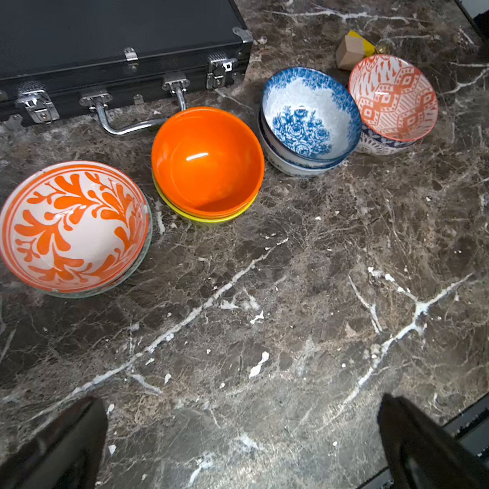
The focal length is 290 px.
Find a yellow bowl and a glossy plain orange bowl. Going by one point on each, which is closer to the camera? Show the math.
Yellow bowl: at (193, 218), depth ≈ 27.4 cm
Glossy plain orange bowl: at (207, 153), depth ≈ 31.7 cm
Comparison: 27.4 < 31.7
Answer: yellow bowl
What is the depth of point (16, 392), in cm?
25.2
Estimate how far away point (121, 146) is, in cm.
34.1
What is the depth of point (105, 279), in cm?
23.7
